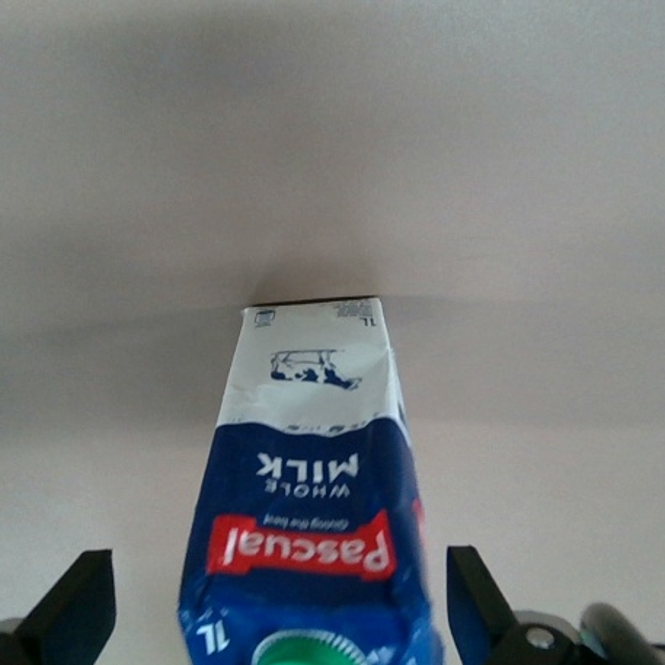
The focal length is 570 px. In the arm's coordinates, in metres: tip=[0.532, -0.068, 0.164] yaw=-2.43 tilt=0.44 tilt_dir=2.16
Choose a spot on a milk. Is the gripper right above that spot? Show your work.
Milk: at (312, 482)
Spot straight below the gripper: (298, 410)
Error right in the picture ≈ 0.007 m
Error up in the picture ≈ -0.005 m
Picture right, in the arm's axes = (cos(yaw), sin(yaw)) = (cos(-2.43), sin(-2.43)) = (-0.757, -0.653)
Picture up, in the arm's axes = (-sin(yaw), cos(yaw)) = (0.653, -0.757)
Move = error right · picture right + error up · picture up = 0.007 · (-0.757, -0.653) + (-0.005) · (0.653, -0.757) = (-0.009, -0.001) m
Target = tip + move = (0.532, -0.068) + (-0.009, -0.001) = (0.523, -0.069) m
Length of the move = √((-0.009)² + (-0.001)²) = 0.009 m
Lined up (within 0.02 m)? 0.009 < 0.02, so yes
